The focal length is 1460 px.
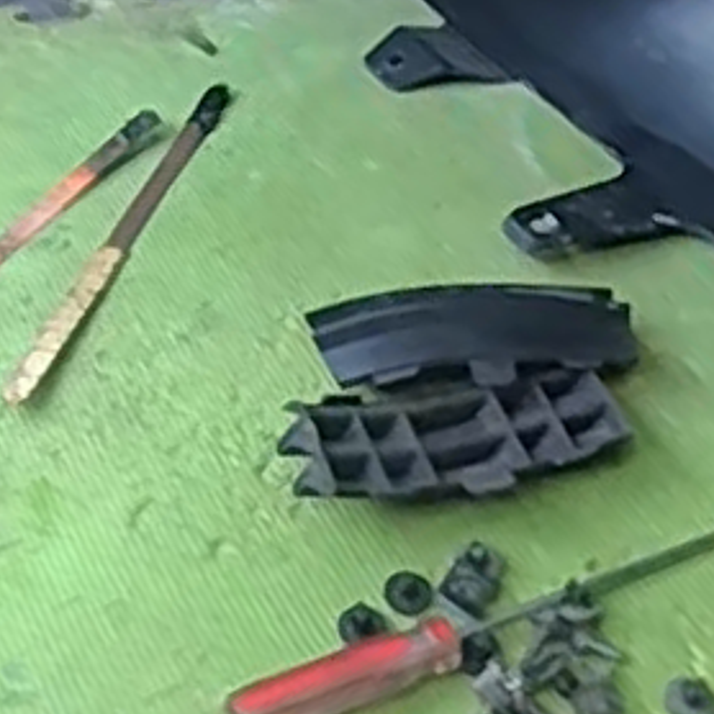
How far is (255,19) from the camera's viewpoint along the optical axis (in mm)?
866

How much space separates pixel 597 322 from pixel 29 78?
34.8 centimetres

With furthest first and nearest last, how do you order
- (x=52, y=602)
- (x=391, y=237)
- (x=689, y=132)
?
(x=689, y=132), (x=391, y=237), (x=52, y=602)

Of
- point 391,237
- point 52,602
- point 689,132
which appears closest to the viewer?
point 52,602

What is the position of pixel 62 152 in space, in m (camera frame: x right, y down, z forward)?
(-0.154, -0.107, 0.756)

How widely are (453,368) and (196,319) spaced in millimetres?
127

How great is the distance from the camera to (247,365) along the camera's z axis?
68.4 cm

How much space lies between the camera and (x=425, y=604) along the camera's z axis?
61.0 centimetres

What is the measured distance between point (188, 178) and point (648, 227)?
0.775 ft

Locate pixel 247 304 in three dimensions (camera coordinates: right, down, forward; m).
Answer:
(-0.053, -0.026, 0.703)

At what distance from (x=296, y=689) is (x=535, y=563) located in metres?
0.12

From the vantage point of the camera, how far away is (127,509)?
2.095 ft

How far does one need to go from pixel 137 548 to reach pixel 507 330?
19.3 centimetres

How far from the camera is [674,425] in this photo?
0.68m

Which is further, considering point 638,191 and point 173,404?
point 638,191

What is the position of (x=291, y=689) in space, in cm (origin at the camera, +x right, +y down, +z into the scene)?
(-2.5, 12.6, 56.1)

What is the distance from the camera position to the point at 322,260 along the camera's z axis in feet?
2.37

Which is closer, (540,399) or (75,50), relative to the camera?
(540,399)

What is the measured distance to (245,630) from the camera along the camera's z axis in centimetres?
60.4

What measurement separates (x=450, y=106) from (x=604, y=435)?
0.24 m

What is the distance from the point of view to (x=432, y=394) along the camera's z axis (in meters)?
0.66

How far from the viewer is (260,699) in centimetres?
55.7
